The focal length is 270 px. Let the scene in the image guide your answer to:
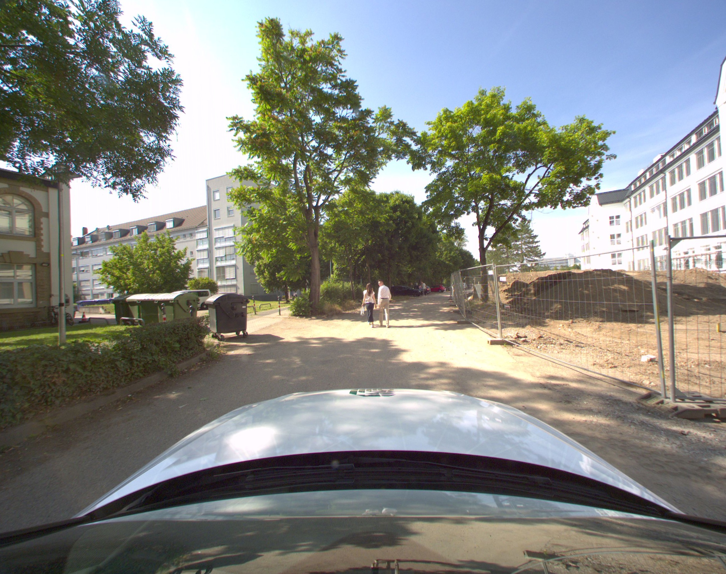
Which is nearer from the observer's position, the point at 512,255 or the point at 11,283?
the point at 11,283

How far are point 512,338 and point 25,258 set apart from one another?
22441 millimetres

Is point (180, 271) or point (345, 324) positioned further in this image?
point (180, 271)

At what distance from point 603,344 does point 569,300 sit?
7370mm

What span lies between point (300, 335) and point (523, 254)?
68794 millimetres

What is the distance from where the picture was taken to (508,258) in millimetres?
67897

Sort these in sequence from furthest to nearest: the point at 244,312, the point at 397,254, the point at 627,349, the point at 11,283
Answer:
the point at 397,254 > the point at 11,283 > the point at 244,312 > the point at 627,349

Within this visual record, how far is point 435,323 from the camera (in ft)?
34.5

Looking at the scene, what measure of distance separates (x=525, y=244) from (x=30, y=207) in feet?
248

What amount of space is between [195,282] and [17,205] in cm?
2583

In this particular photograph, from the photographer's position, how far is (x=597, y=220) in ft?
200

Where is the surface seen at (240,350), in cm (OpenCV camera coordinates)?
(-325, 163, 689)

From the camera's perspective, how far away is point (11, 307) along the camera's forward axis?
13632 millimetres

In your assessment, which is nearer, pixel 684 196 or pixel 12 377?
pixel 12 377

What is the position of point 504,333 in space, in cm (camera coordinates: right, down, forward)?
(398, 140, 794)

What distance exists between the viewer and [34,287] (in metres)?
14.3

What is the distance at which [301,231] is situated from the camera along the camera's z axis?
14.1 meters

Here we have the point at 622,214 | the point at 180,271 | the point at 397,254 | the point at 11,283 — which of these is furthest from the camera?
the point at 622,214

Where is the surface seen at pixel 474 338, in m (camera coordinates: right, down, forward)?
(2.92, 1.44, 7.48)

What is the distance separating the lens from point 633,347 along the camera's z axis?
587cm

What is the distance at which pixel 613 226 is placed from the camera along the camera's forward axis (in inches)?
2247

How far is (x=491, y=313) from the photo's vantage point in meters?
12.1

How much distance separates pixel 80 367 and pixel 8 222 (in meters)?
18.5
